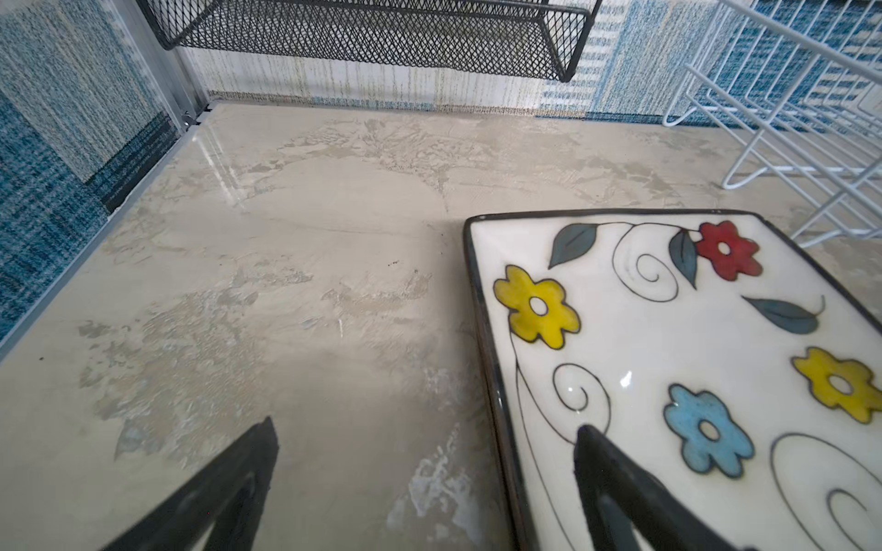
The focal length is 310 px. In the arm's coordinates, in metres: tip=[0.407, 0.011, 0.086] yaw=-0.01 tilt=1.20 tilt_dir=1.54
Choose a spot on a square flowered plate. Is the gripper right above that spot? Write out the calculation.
Square flowered plate: pixel (666, 328)
Going straight down, the gripper lands at: (421, 482)
Gap right in the image ≈ 0.131 m
Gap up in the image ≈ 0.062 m
Image right, in the arm's axes = (cos(yaw), sin(yaw)) = (cos(-0.01), sin(-0.01)) = (1.000, -0.010)
Image up, in the arm's axes = (-sin(yaw), cos(yaw)) = (0.010, 1.000)
Move = gap right × image right + gap up × image up = 0.131 × (1.000, -0.010) + 0.062 × (0.010, 1.000) = (0.132, 0.061) m
Goal = tip + move = (0.407, 0.011) + (0.132, 0.061) = (0.539, 0.072) m
Distance to move = √(0.132² + 0.061²) = 0.145 m
Lined up (within 0.02 m)? 0.145 ≥ 0.02, so no
